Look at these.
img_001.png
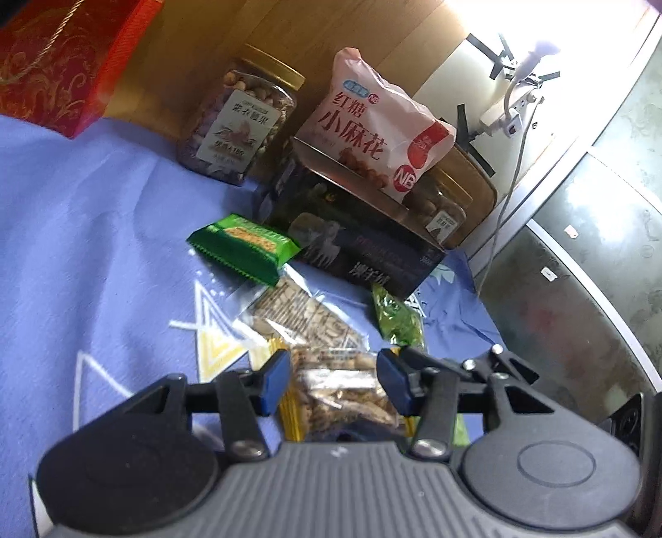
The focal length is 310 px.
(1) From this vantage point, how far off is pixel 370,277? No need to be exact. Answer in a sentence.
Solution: The camera is 336 mm from pixel 370,277.
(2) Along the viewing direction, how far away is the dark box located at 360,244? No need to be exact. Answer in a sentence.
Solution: The dark box located at 360,244 sits about 305 mm away.
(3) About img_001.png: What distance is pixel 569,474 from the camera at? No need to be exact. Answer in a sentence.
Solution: Its depth is about 42 mm.
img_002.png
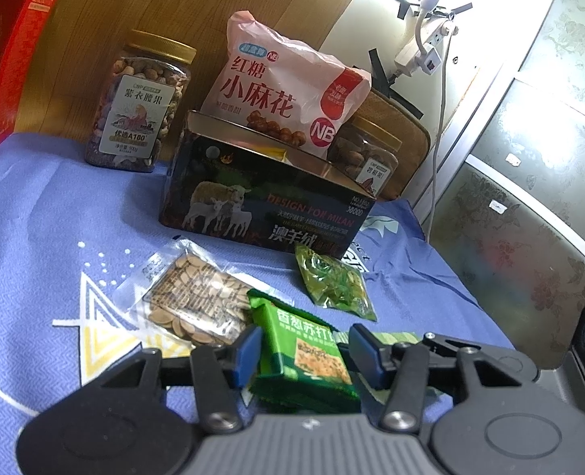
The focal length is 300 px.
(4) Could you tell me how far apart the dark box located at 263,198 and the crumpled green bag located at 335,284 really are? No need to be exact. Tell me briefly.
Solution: approx 101 mm
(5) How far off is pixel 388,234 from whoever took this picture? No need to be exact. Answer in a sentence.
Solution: It's roughly 509 mm from the lens.
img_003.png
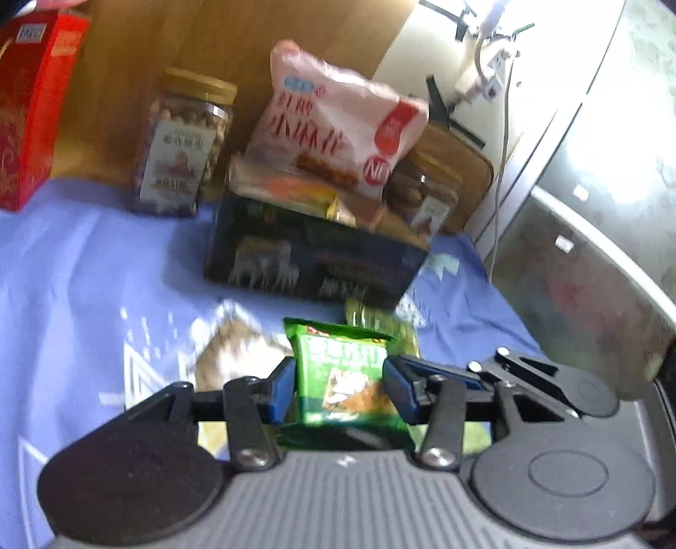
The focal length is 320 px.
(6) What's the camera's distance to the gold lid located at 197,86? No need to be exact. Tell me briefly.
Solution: Approximately 235 mm.
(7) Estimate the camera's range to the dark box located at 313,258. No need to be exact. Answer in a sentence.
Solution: Its depth is about 266 mm.
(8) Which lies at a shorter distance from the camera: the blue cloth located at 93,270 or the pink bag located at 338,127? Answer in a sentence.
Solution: Pretty sure it's the blue cloth.
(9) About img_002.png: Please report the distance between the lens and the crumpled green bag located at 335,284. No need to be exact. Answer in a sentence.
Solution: It's about 270 mm away.
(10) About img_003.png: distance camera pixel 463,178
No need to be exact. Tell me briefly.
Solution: Approximately 578 mm.
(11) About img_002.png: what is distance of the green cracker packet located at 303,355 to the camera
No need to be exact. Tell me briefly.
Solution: Roughly 146 mm.
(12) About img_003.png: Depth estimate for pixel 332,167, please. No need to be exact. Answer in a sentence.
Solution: It's about 369 mm away.
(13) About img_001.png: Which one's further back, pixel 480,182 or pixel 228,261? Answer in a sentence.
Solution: My answer is pixel 480,182.
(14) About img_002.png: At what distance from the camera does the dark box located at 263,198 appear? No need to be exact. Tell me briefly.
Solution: 263 mm or so.
